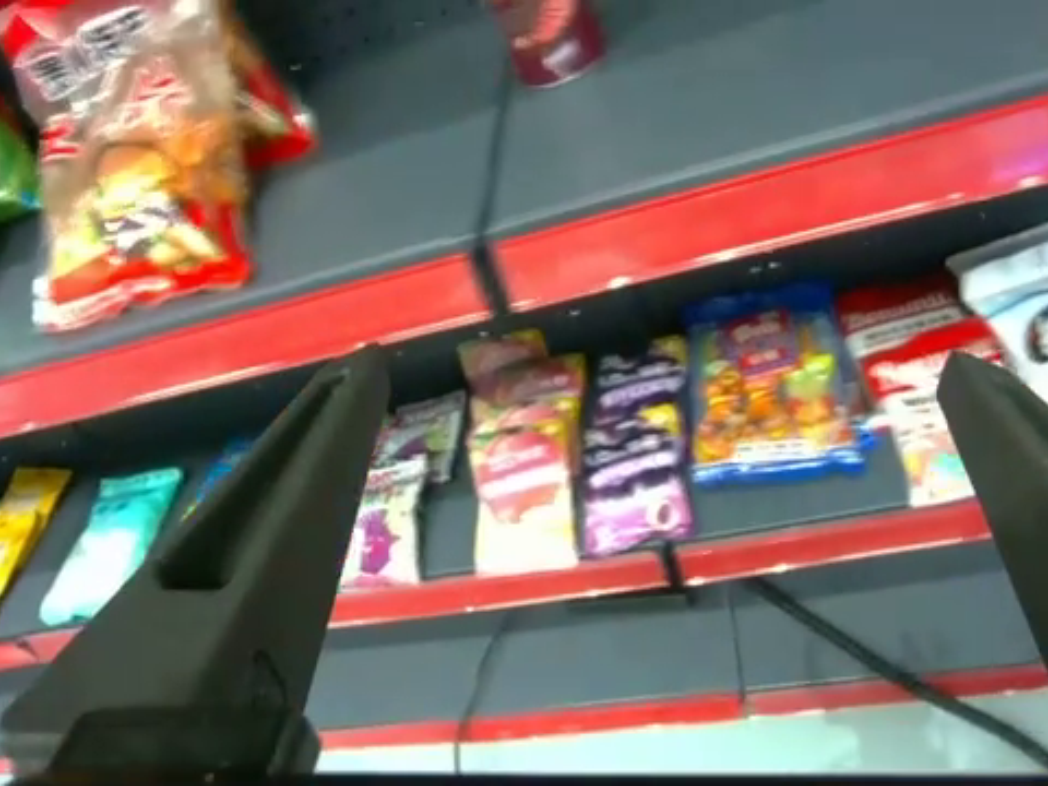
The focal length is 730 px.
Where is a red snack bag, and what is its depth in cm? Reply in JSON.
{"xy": [123, 77], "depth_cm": 46.4}
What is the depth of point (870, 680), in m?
0.963
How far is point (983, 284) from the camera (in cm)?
70.5
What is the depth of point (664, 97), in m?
0.423
